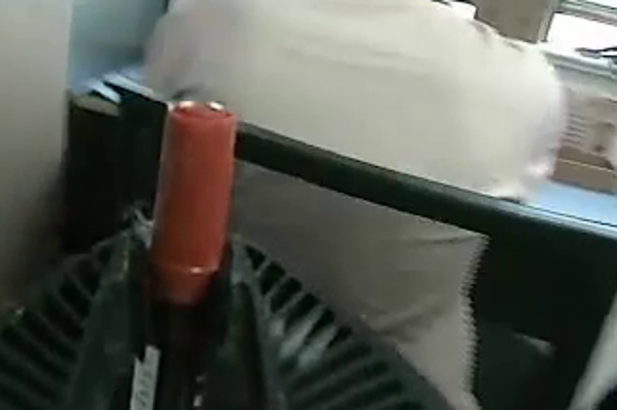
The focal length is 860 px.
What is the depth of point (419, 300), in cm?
76.5
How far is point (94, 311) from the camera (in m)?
0.111
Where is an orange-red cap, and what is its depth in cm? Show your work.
Pixel: (199, 140)
Edges: (181, 304), (204, 103)
Size in pixels = sqrt((204 - 181)^2 + (304 - 103)^2) = 202 px
Actual size ≈ 3.1 cm
Distance from the camera = focal length * actual size / size in pixels = 860 * 3.1 / 202 = 13.2 cm
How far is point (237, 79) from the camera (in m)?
0.834
